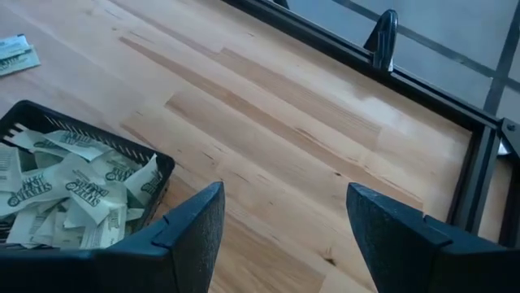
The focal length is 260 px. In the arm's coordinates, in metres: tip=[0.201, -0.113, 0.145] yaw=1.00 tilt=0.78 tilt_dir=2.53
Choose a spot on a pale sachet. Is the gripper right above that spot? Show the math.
Pale sachet: at (141, 183)
Going straight down, the gripper lands at: (269, 234)
Error right in the image ≈ -0.108 m
Error up in the image ≈ 0.033 m
Image right, in the arm's axes = (cos(yaw), sin(yaw)) = (cos(1.00), sin(1.00)) = (0.540, 0.841)
Image up, in the arm's axes = (-sin(yaw), cos(yaw)) = (-0.841, 0.540)
Move = error right × image right + error up × image up = -0.108 × (0.540, 0.841) + 0.033 × (-0.841, 0.540) = (-0.086, -0.073) m
New position = tip + move = (0.201, -0.113) + (-0.086, -0.073) = (0.115, -0.186) m
Length of the move = √((-0.086)² + (-0.073)²) = 0.113 m
Lined up (within 0.02 m)? 0.113 ≥ 0.02, so no
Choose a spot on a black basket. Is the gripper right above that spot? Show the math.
Black basket: at (45, 121)
Going straight down, the gripper lands at: (269, 234)
Error right in the image ≈ -0.207 m
Error up in the image ≈ 0.092 m
Image right, in the arm's axes = (cos(yaw), sin(yaw)) = (cos(1.00), sin(1.00)) = (0.540, 0.841)
Image up, in the arm's axes = (-sin(yaw), cos(yaw)) = (-0.841, 0.540)
Move = error right × image right + error up × image up = -0.207 × (0.540, 0.841) + 0.092 × (-0.841, 0.540) = (-0.189, -0.124) m
New position = tip + move = (0.201, -0.113) + (-0.189, -0.124) = (0.012, -0.237) m
Length of the move = √((-0.189)² + (-0.124)²) = 0.226 m
Lined up (within 0.02 m)? 0.226 ≥ 0.02, so no
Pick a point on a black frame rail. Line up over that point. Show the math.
Black frame rail: at (493, 130)
Going straight down, the gripper lands at: (269, 234)
Error right in the image ≈ 0.264 m
Error up in the image ≈ 0.115 m
Image right, in the arm's axes = (cos(yaw), sin(yaw)) = (cos(1.00), sin(1.00)) = (0.540, 0.841)
Image up, in the arm's axes = (-sin(yaw), cos(yaw)) = (-0.841, 0.540)
Move = error right × image right + error up × image up = 0.264 × (0.540, 0.841) + 0.115 × (-0.841, 0.540) = (0.046, 0.284) m
New position = tip + move = (0.201, -0.113) + (0.046, 0.284) = (0.247, 0.171) m
Length of the move = √(0.046² + 0.284²) = 0.288 m
Lined up to begin with (within 0.02 m)? 0.288 ≥ 0.02, so no
